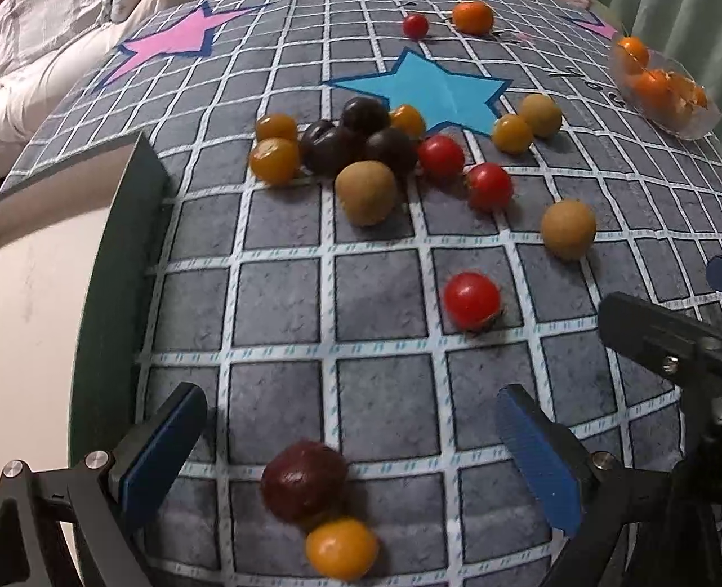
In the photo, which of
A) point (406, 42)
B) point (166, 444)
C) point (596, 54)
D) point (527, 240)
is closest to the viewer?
point (166, 444)

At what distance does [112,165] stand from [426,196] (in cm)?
16.7

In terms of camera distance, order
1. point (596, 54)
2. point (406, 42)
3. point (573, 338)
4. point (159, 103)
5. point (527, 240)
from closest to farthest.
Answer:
point (573, 338)
point (527, 240)
point (159, 103)
point (406, 42)
point (596, 54)

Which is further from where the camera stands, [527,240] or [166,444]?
[527,240]

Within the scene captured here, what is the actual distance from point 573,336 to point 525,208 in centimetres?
6.4

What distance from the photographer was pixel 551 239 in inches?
5.03

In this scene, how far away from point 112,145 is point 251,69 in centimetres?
13.0

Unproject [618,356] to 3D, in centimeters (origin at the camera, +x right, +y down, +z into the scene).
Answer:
(10.9, 2.7, 11.6)

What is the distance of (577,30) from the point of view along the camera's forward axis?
284 millimetres

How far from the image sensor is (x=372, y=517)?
96 millimetres

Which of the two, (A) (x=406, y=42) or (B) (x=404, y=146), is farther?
(A) (x=406, y=42)

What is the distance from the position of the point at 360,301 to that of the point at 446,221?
0.053 m

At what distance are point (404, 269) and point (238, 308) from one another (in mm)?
67

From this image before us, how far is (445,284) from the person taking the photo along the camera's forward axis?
13.2 cm

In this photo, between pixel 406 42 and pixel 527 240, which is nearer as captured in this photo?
pixel 527 240

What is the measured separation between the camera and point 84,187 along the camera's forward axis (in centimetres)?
14.9

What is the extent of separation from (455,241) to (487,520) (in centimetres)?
10.9

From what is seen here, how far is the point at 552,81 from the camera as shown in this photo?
20.6cm

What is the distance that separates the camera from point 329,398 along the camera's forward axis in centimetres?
11.4

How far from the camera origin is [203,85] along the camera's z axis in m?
0.209

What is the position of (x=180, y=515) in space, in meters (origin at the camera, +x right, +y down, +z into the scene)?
(-0.064, 0.081, 0.094)

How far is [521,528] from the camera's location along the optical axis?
0.091 meters

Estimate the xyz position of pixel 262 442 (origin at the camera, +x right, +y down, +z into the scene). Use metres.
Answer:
(-0.033, 0.051, 0.107)
